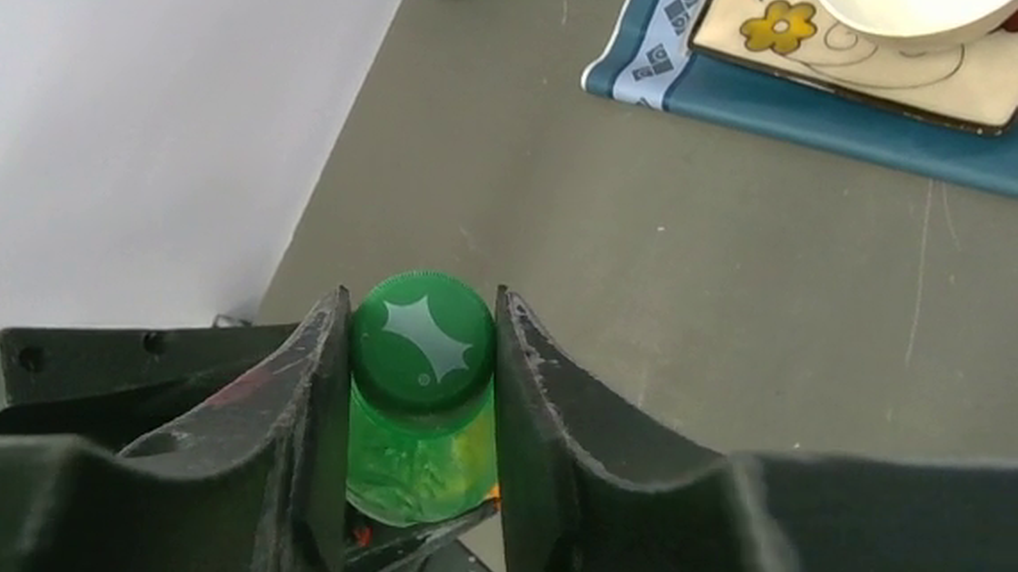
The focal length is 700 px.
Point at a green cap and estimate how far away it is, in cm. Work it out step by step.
Pixel: (421, 325)
Endpoints: (423, 271), (423, 414)
Apparent size = 414 - 271 = 143 px
True size ≈ 2.7 cm
Distance from the camera = focal length × true size / apparent size = 700 × 2.7 / 143 = 13.2 cm
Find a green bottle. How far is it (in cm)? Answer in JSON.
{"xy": [421, 417], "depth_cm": 12.8}
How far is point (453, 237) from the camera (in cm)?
63.7
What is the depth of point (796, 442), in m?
0.418
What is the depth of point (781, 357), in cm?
43.7
